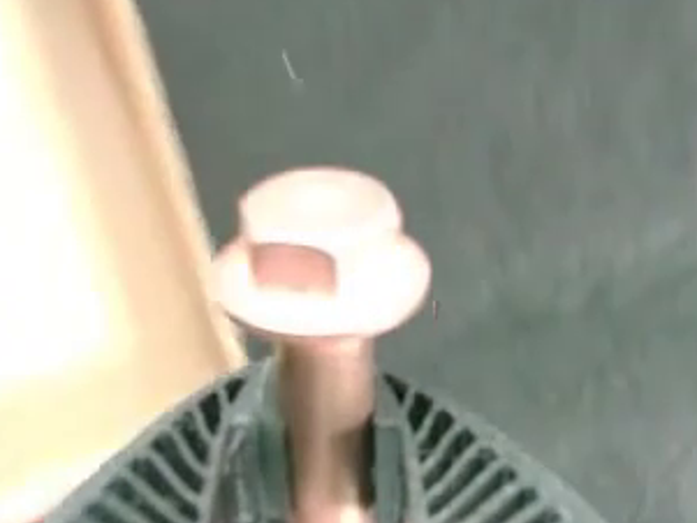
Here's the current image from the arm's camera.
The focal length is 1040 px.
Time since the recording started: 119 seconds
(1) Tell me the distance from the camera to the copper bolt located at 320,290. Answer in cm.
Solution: Approximately 11.0 cm
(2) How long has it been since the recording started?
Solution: 119 seconds
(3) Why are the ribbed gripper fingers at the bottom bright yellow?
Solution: They aren't bright yellow; the ribbed fingers are dark grey-green.
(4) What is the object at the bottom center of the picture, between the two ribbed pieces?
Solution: A flanged bolt
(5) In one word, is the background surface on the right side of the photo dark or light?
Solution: Dark
